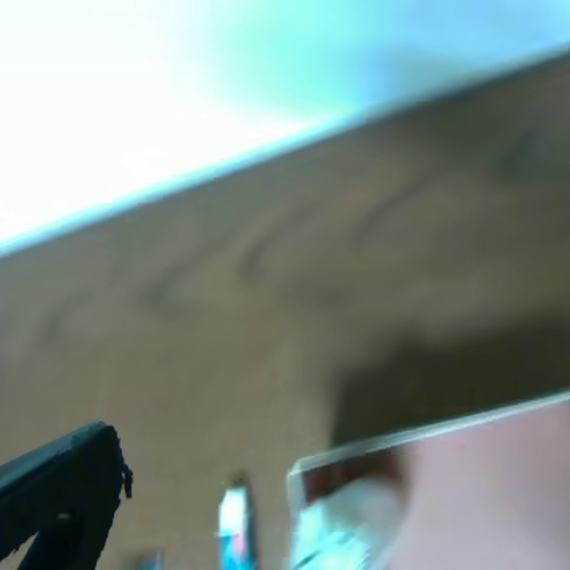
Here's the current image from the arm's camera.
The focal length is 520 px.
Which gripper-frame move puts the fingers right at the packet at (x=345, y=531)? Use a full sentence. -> Relative to the gripper's fingertips, the packet at (x=345, y=531) is positioned 0.8 centimetres to the left, 13.7 centimetres down and 10.1 centimetres forward.
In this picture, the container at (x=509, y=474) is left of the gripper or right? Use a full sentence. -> Relative to my fingers, the container at (x=509, y=474) is on my right.
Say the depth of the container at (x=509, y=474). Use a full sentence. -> The distance between the lens and the container at (x=509, y=474) is 38.0 centimetres.
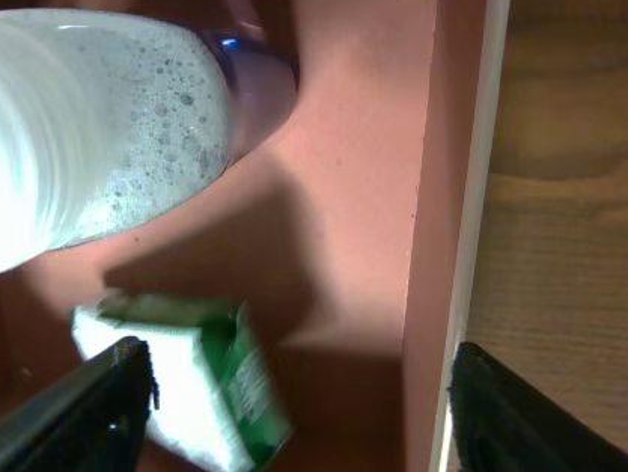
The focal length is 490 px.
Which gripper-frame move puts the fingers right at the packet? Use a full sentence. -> Relative to the gripper's fingertips, the packet is positioned 3.5 centimetres to the left, 6.5 centimetres down and 6.4 centimetres forward.
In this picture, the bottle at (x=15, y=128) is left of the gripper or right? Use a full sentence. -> Relative to my fingers, the bottle is on my left.
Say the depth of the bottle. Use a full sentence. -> The distance between the lens and the bottle is 7.1 centimetres.
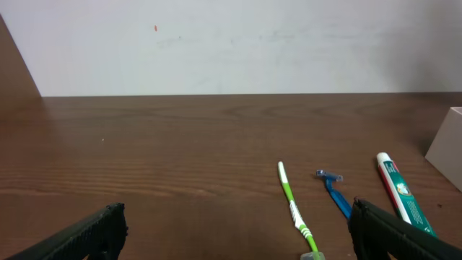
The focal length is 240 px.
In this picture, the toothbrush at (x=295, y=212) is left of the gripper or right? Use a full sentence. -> Relative to my fingers, the toothbrush at (x=295, y=212) is on my right.
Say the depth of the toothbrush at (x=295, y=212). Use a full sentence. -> The distance between the lens and the toothbrush at (x=295, y=212) is 28.3 centimetres.
